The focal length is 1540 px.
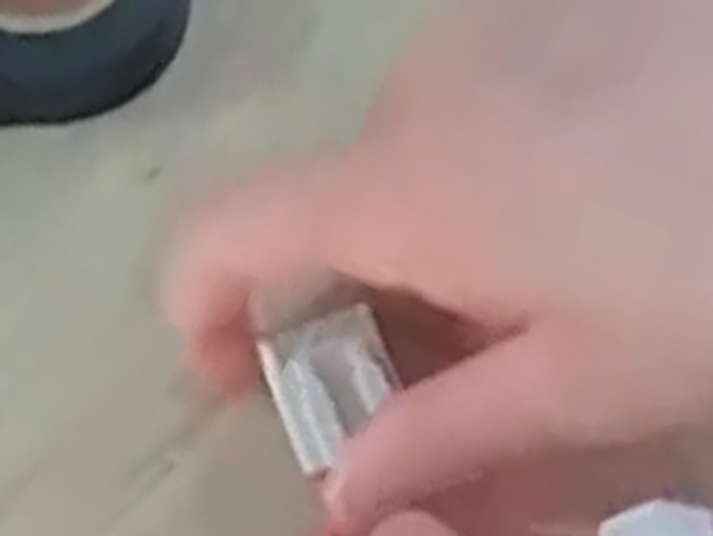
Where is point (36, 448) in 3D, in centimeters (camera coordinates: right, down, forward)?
(-5.7, 3.2, 27.3)

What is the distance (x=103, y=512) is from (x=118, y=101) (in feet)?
0.269

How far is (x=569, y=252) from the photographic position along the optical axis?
0.230 m

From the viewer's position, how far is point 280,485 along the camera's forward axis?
10.75 inches

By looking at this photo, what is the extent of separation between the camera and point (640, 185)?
22.8 centimetres

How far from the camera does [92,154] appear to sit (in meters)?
0.299

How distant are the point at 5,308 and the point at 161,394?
0.110 ft

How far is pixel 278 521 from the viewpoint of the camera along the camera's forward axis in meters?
0.271

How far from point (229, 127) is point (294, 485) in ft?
0.243

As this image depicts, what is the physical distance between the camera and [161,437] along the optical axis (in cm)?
27.6

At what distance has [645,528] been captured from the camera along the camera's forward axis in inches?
10.13

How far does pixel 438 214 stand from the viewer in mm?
235

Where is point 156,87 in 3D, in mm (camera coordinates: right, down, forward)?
(-40, -36, 305)

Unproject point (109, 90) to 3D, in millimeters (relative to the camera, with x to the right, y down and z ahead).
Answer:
(-48, -35, 299)

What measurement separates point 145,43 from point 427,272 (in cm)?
9.1

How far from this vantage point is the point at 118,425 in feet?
0.906
